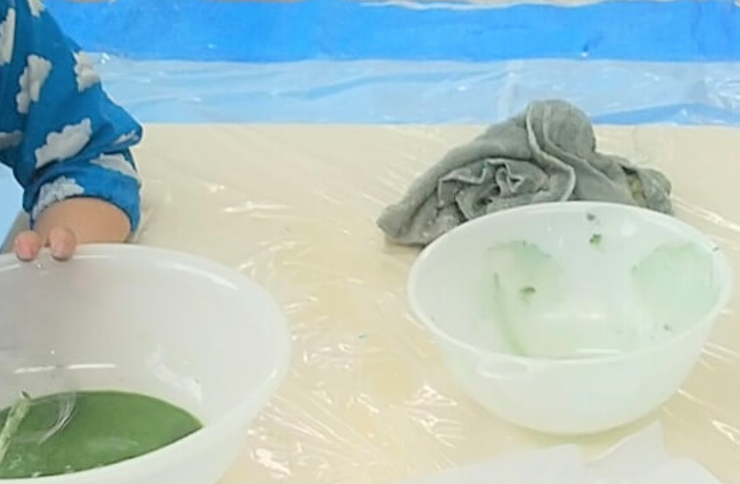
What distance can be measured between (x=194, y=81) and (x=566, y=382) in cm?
134

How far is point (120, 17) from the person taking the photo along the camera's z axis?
7.40ft

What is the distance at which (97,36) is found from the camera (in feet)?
7.29

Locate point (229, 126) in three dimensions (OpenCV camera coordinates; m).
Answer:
(-0.10, -0.08, 1.23)

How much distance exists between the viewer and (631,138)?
117 cm

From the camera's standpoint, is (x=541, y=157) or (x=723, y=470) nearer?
(x=723, y=470)

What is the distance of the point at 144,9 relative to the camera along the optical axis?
7.46ft

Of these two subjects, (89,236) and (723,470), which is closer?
(723,470)

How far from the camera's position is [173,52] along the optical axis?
220cm

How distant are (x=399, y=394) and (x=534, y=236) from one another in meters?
0.15

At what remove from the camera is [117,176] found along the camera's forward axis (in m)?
1.07

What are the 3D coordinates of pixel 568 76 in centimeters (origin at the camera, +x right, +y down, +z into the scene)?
(24, -20, 209)

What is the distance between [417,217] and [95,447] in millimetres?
279

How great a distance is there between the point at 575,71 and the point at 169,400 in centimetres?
125

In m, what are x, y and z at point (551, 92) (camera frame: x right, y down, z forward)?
(0.22, -0.18, 2.06)

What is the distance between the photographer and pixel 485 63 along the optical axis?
2144mm

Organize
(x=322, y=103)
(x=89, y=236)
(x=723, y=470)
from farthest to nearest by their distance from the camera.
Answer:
(x=322, y=103) > (x=89, y=236) > (x=723, y=470)

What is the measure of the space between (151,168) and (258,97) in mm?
937

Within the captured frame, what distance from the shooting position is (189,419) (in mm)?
899

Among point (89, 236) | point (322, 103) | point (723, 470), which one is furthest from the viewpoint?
point (322, 103)

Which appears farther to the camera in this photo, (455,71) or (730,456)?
(455,71)

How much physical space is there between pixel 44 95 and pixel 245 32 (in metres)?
1.15

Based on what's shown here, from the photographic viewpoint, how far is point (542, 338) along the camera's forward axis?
1.01 m
